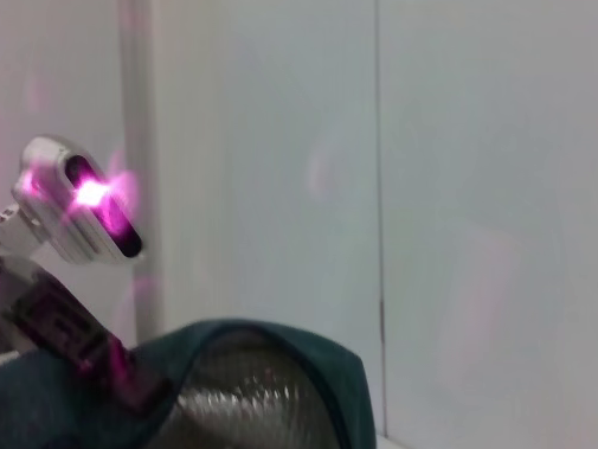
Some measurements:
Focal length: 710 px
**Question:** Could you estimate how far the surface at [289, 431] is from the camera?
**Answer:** The surface at [289, 431] sits about 30.8 centimetres away.

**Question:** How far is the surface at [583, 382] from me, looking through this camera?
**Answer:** Maybe 50.6 centimetres.

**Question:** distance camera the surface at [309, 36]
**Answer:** About 78.1 centimetres.

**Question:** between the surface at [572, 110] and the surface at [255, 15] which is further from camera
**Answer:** The surface at [255, 15], by depth.

